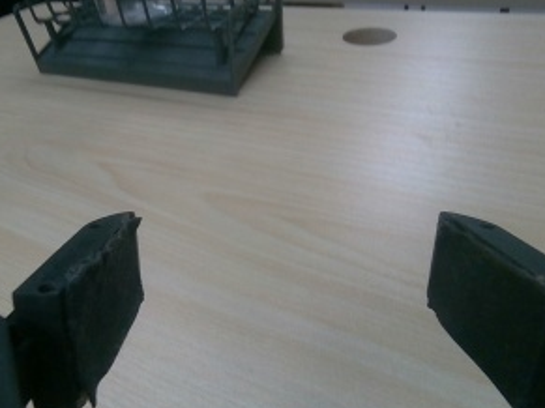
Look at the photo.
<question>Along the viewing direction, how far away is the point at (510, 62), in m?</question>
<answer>The camera is 0.33 m from the point at (510, 62).</answer>
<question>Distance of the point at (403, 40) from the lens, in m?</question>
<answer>About 0.39 m.</answer>
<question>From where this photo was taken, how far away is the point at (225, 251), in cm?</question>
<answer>I'd estimate 20 cm.</answer>
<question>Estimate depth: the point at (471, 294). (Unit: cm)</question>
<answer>Close to 9 cm.</answer>
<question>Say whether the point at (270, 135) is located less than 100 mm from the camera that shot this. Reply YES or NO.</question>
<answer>NO</answer>
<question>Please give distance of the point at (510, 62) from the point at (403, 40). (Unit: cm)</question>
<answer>approx 9 cm</answer>
